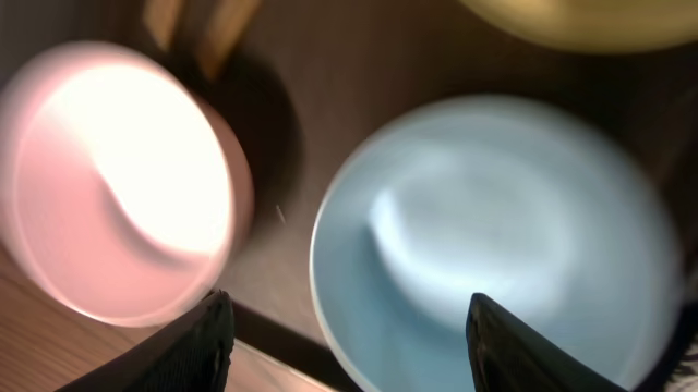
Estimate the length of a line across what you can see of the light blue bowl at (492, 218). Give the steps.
Actual span ≈ 16.9 cm
Opposite edges: (311, 243), (677, 243)
Span in the image = 677 - 311 = 366 px
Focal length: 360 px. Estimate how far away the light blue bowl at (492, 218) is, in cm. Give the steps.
Distance = focal length * actual span / span in the image = 360 * 16.9 / 366 = 16.6 cm
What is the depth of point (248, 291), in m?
0.205
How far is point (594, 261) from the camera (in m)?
0.169
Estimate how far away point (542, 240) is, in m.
0.173
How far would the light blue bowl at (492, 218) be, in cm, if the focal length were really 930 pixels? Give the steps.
Distance = focal length * actual span / span in the image = 930 * 16.9 / 366 = 42.9 cm
